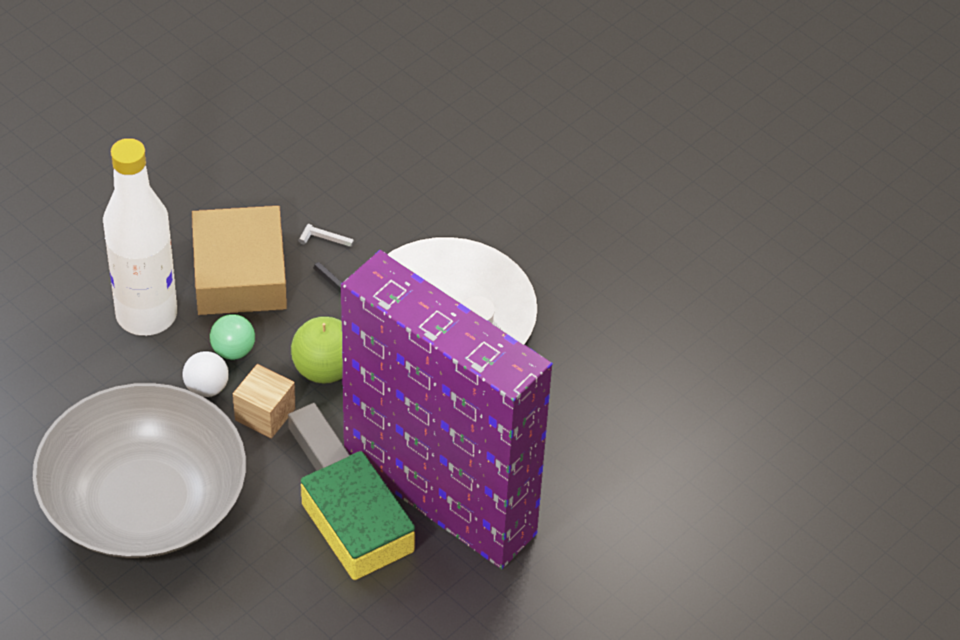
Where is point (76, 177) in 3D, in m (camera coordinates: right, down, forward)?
(-0.413, -0.146, 2.527)

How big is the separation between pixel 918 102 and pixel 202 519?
915 mm

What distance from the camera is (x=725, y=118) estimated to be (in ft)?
8.559

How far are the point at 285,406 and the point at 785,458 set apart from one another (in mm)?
475

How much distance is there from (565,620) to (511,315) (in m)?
0.346

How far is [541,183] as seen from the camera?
8.341ft

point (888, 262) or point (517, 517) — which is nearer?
point (517, 517)

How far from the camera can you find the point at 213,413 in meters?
2.290

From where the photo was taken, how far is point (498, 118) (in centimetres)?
259.8

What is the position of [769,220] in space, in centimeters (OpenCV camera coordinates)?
(29.6, -10.2, 252.0)

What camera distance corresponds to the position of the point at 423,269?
245.4cm

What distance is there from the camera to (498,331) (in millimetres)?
2089

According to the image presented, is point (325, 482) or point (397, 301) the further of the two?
point (325, 482)

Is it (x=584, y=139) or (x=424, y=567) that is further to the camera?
(x=584, y=139)

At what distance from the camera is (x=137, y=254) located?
230.7 cm

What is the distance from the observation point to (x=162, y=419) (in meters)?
2.311

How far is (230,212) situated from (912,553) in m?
0.743

